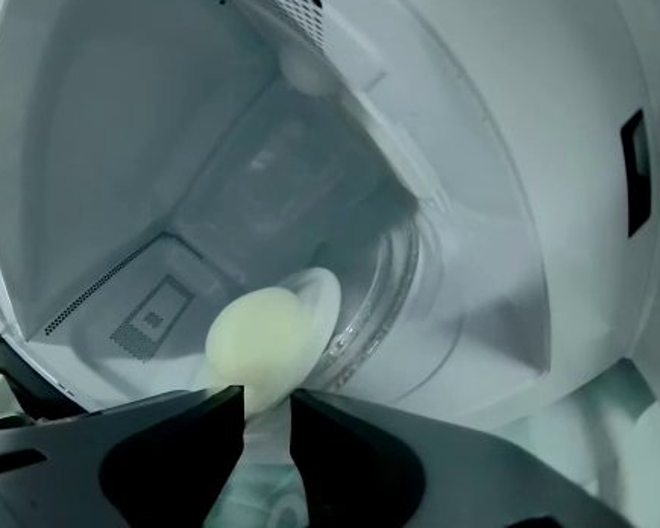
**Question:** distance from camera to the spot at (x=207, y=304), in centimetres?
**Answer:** about 30.6 cm

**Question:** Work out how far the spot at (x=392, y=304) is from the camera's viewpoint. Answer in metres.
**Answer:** about 0.131 m

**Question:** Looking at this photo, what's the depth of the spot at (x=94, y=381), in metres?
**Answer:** about 0.127 m

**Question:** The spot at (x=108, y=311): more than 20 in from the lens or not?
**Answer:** no

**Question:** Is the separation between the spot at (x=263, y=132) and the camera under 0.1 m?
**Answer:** no

